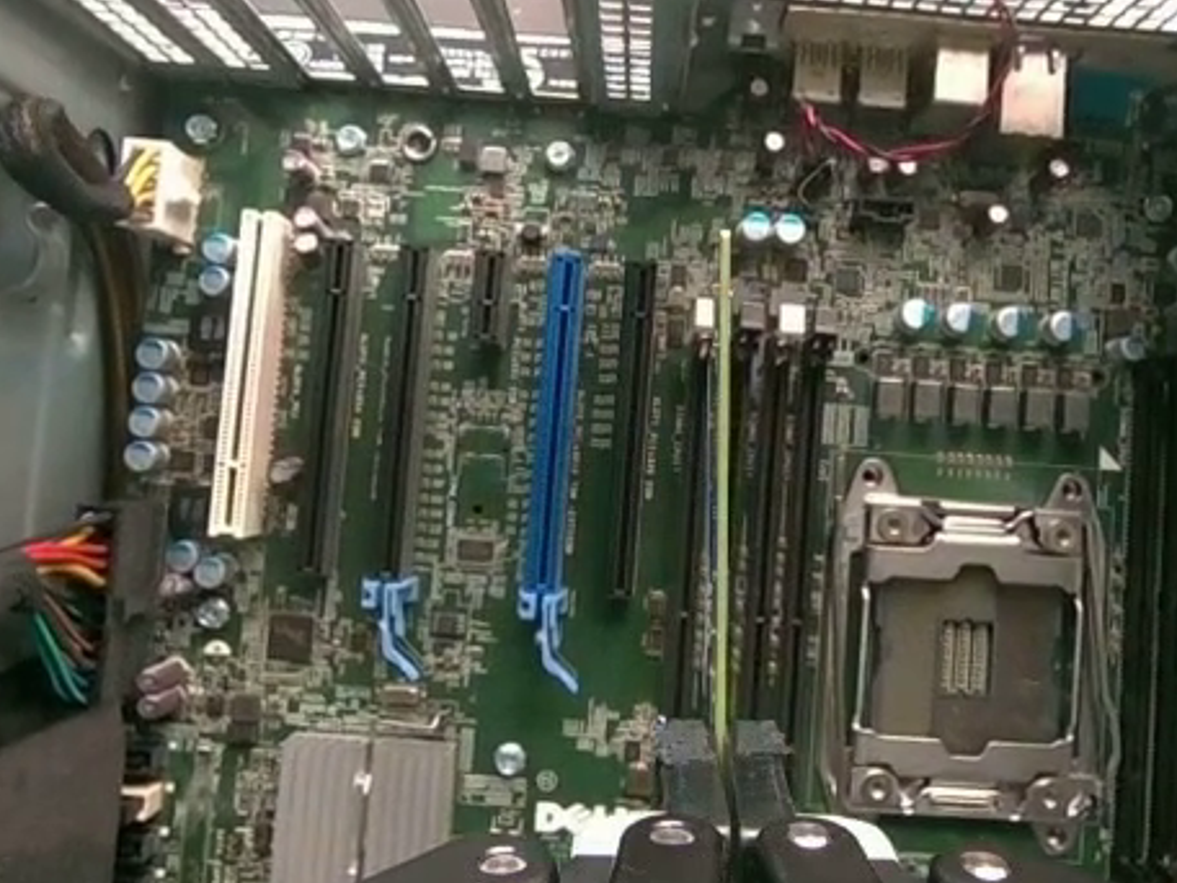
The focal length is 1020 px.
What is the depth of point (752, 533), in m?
0.28
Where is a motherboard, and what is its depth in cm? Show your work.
Location: (563, 432)
Edges: (173, 527), (1130, 506)
Span in the image = sqrt((1130 - 173)^2 + (527 - 506)^2) = 957 px
Actual span ≈ 26.3 cm
Distance = focal length * actual span / span in the image = 1020 * 26.3 / 957 = 28.0 cm
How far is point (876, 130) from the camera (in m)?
0.29
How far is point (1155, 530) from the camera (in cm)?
28.1
